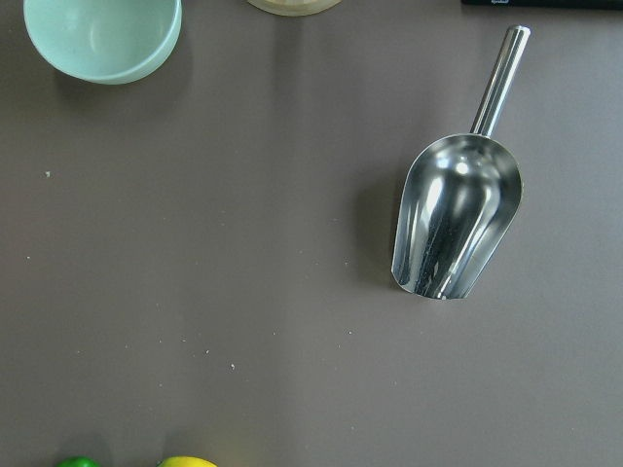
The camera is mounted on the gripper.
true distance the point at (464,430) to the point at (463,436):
0.2 inches
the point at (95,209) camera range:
16.9 inches
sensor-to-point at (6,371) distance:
16.8 inches
